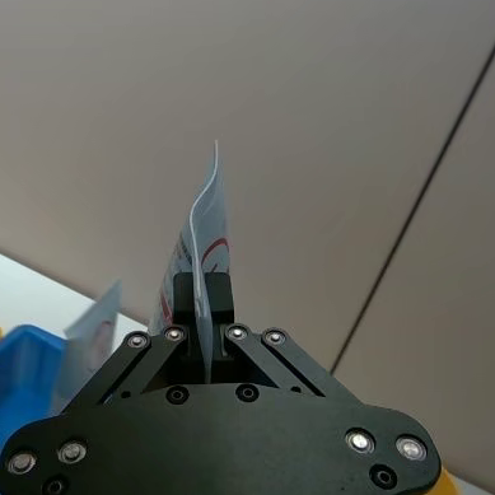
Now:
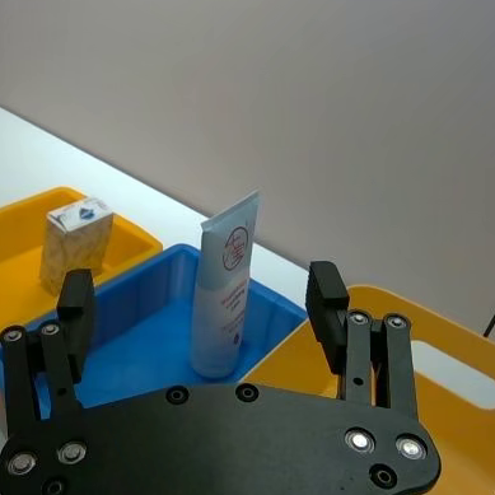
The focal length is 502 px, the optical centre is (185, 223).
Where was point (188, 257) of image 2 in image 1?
[34, 340]
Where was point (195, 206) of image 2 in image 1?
[34, 265]
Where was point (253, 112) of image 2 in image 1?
[99, 168]
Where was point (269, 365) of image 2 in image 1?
hidden
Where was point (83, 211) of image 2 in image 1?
out of view
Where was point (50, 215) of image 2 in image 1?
out of view
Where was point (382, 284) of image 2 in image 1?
hidden
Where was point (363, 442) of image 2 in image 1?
on the gripper
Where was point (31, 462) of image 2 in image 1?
on the gripper
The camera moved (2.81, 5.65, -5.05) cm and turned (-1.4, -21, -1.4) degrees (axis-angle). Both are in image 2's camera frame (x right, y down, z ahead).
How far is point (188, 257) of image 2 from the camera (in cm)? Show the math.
Same point in image 1: (34, 340)
Lens distortion: small
Corrected for the turn = (34, 340) rotated by (1.4, 21, 1.4) degrees = (220, 321)
Parallax in y = 321 - 257 = 64 px
Pixels from centre = 321 - 223 = 98 px
Depth = (focal length * move down - pixels from centre * move ahead) / parallax = (502 * 5.65 - 98 * (-5.05)) / 64 = (2836.3 - (-494.9)) / 64 = 3331.2 / 64 = 52.0 cm
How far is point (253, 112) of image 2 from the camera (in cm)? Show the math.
Same point in image 1: (99, 168)
Lens distortion: small
Corrected for the turn = (99, 168) rotated by (1.4, 21, 1.4) degrees = (287, 155)
Parallax in y = 155 - 112 = 43 px
Pixels from centre = 155 - 223 = -68 px
Depth = (focal length * move down - pixels from centre * move ahead) / parallax = (502 * 5.65 - (-68) * (-5.05)) / 43 = (2836.3 - 343.4) / 43 = 2492.9 / 43 = 58.0 cm
